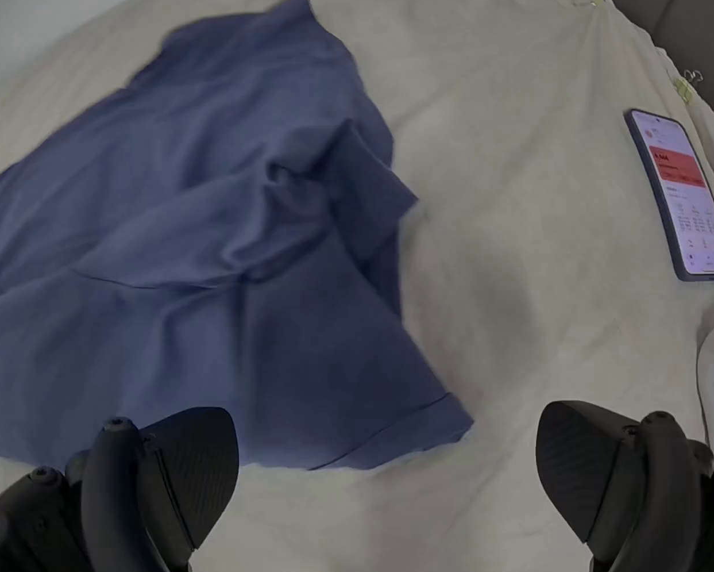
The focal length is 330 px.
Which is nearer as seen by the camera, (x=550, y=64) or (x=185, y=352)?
(x=185, y=352)

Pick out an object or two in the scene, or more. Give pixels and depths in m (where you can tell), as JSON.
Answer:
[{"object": "sleeve", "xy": [376, 422], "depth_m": 0.145}, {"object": "lit phone", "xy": [682, 195]}]

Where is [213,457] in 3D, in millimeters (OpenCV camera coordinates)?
(-43, 51, 84)

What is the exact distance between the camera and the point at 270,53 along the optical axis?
0.781 ft

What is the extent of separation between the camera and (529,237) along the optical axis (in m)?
0.17

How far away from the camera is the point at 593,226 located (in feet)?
0.57

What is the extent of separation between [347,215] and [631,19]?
0.47 meters

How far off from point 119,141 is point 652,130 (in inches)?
18.90

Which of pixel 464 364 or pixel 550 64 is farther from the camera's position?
pixel 550 64

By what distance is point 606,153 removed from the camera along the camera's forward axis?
18.6 centimetres

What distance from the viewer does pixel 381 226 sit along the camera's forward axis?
174 mm

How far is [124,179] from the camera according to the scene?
216mm

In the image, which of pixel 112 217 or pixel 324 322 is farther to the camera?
pixel 112 217

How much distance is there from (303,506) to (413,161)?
0.21 metres

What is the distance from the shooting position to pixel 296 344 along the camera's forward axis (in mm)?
158

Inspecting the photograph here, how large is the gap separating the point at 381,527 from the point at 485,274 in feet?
0.48

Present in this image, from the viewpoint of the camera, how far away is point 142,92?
0.790ft

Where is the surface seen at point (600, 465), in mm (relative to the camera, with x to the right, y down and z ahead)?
(59, 47, 58)
